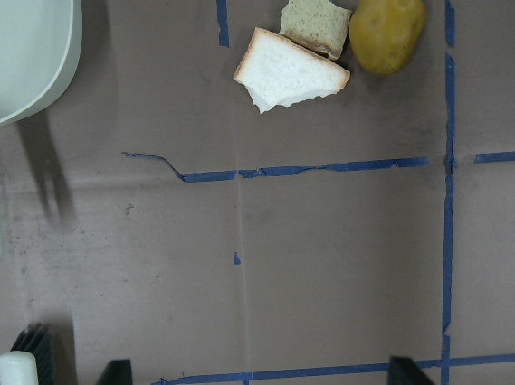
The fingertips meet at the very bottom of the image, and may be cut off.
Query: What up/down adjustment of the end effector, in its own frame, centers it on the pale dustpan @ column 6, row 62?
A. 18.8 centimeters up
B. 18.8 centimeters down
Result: A.
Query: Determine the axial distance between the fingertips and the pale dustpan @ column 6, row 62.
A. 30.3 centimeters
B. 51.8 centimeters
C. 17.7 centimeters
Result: A.
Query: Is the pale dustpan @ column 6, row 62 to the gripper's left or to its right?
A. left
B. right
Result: A.
